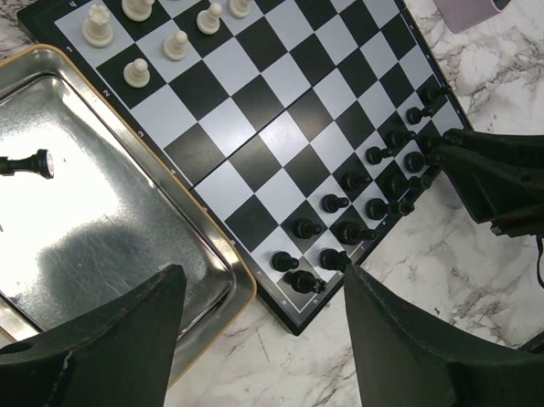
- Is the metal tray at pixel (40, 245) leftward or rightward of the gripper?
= left
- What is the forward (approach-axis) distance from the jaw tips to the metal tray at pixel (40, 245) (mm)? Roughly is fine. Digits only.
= 66
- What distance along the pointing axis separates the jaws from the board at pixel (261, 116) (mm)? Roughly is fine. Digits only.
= 171
